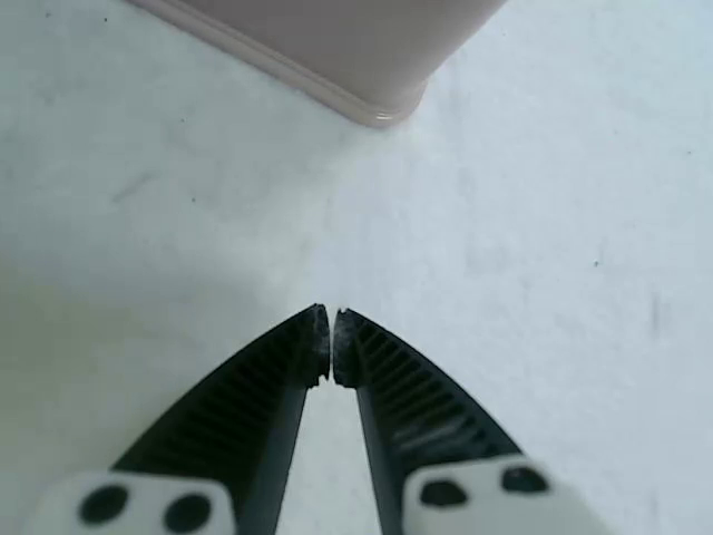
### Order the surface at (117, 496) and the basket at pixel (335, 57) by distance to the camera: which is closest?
the surface at (117, 496)

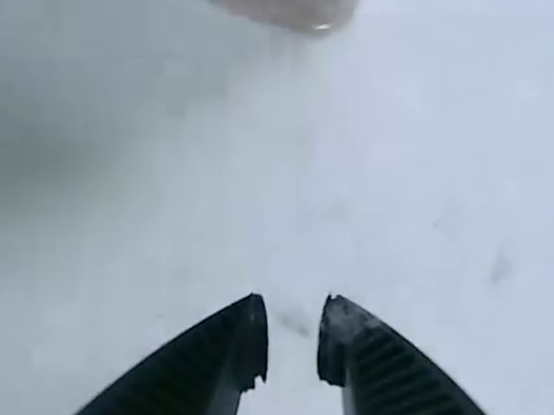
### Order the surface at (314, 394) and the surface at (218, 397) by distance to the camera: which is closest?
the surface at (218, 397)

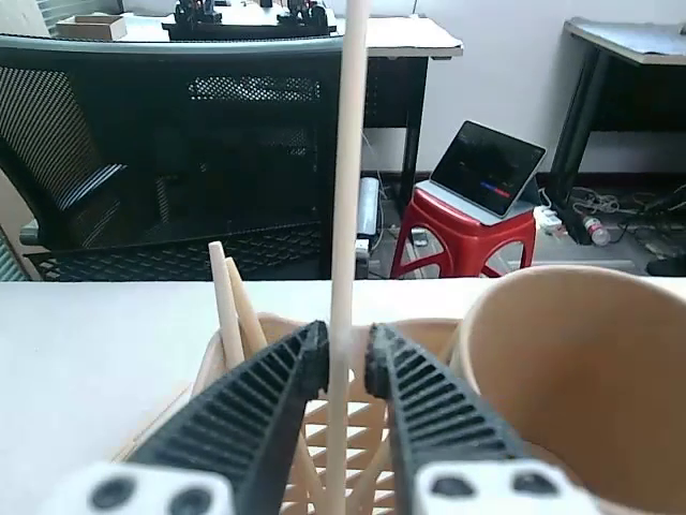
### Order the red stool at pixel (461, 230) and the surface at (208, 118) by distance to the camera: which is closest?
the surface at (208, 118)

